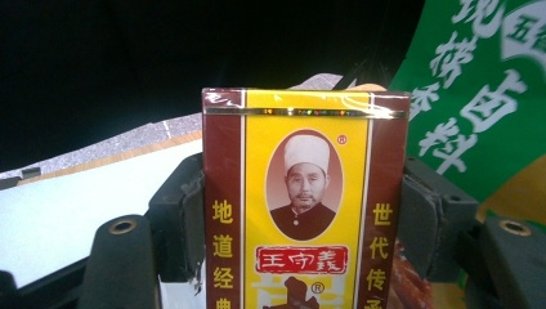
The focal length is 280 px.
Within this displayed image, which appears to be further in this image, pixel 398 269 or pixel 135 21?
pixel 135 21

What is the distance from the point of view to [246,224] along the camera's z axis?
8.6cm

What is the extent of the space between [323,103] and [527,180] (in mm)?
91

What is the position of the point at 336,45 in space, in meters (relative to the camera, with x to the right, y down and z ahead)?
(0.305, -0.515, 1.328)

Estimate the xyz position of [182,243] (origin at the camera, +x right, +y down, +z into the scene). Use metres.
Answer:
(-0.022, 0.022, 0.069)

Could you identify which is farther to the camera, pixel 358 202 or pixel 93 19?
pixel 93 19

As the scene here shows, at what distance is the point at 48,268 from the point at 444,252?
0.305m

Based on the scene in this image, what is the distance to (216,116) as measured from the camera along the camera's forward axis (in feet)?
0.269

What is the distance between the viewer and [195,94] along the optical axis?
1.206 meters

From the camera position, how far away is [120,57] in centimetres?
96.8

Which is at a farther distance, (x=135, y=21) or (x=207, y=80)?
(x=207, y=80)

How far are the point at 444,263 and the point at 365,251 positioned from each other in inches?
0.90

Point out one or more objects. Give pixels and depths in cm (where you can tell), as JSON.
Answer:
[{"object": "box", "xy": [304, 200], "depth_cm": 8.5}, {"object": "pouch", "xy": [479, 97]}]

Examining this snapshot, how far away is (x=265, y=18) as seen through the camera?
1113 millimetres

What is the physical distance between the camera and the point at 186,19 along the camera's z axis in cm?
98.3

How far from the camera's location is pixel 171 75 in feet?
3.605

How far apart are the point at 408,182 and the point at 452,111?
90 mm

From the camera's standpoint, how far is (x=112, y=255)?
56 millimetres
